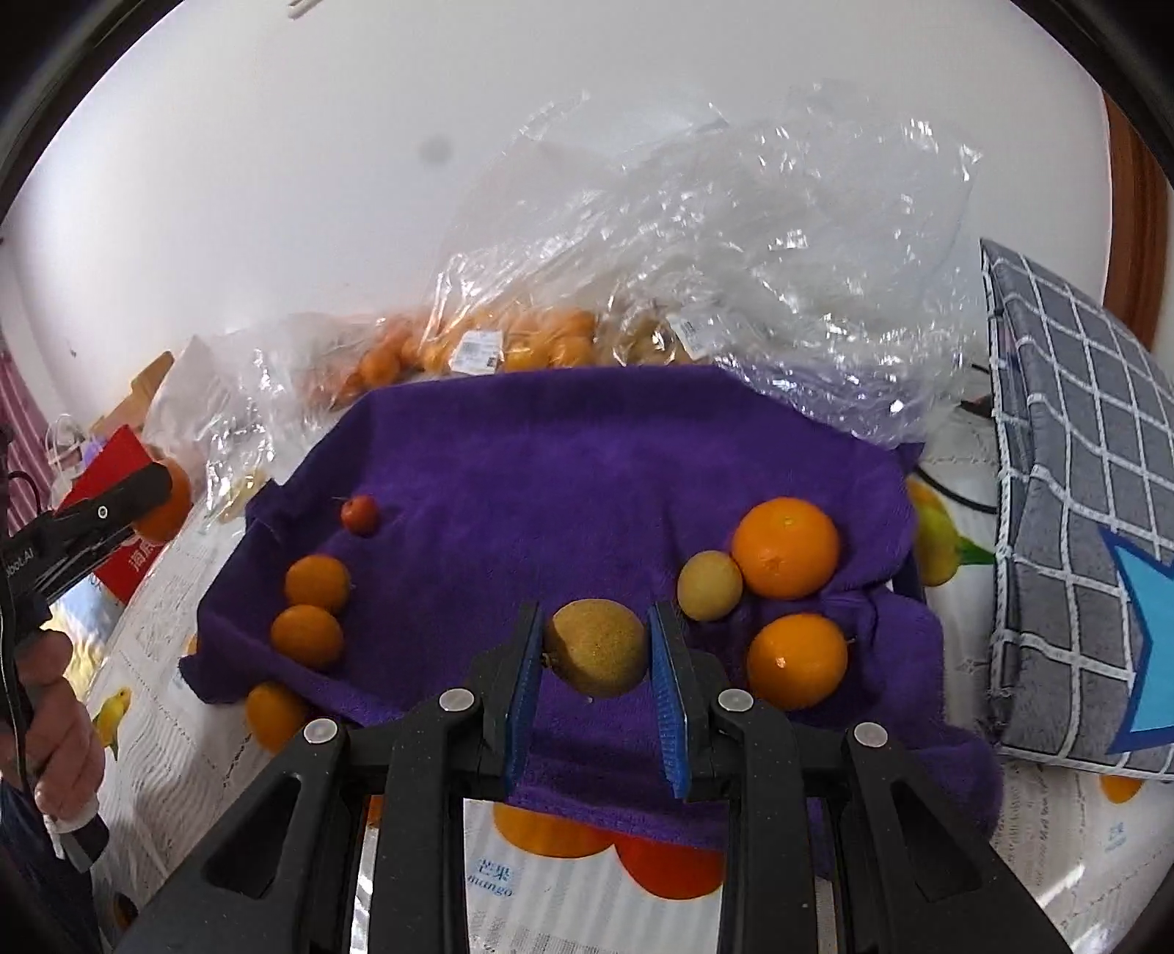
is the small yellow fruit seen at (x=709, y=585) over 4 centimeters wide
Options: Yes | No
No
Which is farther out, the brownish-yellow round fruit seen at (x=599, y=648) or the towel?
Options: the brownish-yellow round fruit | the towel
the towel
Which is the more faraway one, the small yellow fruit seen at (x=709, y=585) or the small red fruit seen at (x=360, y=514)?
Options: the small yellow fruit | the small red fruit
the small red fruit
